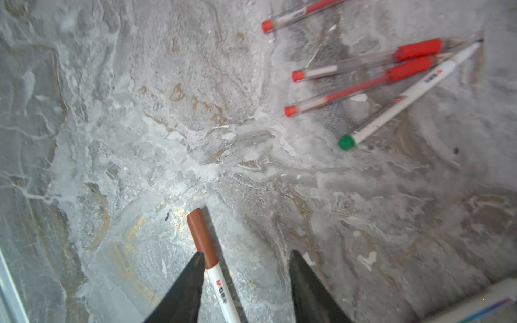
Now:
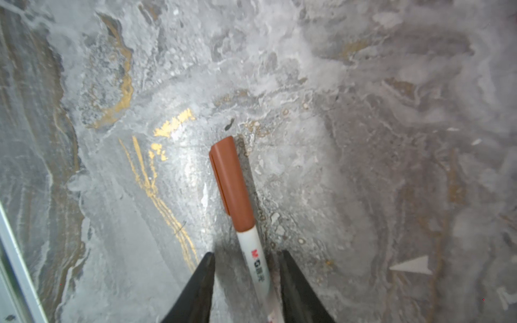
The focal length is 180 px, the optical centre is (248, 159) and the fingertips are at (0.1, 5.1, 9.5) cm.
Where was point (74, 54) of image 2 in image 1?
[73, 209]
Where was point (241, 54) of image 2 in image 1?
[163, 177]
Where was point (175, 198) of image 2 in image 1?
[145, 275]
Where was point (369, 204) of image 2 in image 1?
[259, 233]
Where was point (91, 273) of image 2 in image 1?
out of view
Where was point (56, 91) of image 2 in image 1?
[65, 234]
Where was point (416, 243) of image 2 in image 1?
[297, 247]
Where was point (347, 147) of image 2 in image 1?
[234, 205]
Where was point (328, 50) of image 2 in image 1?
[206, 160]
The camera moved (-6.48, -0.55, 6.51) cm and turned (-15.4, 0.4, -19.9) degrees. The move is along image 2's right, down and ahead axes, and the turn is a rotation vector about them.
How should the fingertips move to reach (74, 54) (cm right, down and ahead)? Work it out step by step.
Same point in image 1: (73, 209)
Lens distortion: small, but non-square pixels can throw off triangulation
Depth by eye ≈ 9.2 cm
Right of the camera ≈ -8.9 cm
Down from the camera ≈ -5.0 cm
Offset = (right, down, depth) − fingertips = (-8.9, -5.0, 9.2) − (0.1, 5.1, 9.5) = (-9.0, -10.1, -0.3) cm
Between the fingers? no
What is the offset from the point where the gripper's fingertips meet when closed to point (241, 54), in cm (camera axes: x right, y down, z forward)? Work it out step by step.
Same point in image 1: (163, 177)
Lens distortion: small
Without the rotation = (163, 177) rotated by (15.4, -0.4, 19.9) degrees = (166, 98)
Shift in x = 166 − 241 = -75 px
Pixels from centre = 166 − 248 = -82 px
Depth = (focal length × move right − pixels from centre × move ahead) / shift = (180 × (-6.48) − (-82) × 6.51) / (-75) = (-1166.4 − (-533.82)) / (-75) = -632.58 / (-75) = 8.4 cm
Right of the camera ≈ -0.3 cm
Down from the camera ≈ -4.6 cm
Offset = (right, down, depth) − fingertips = (-0.3, -4.6, 8.4) − (0.1, 5.1, 9.5) = (-0.4, -9.7, -1.1) cm
Between the fingers? no
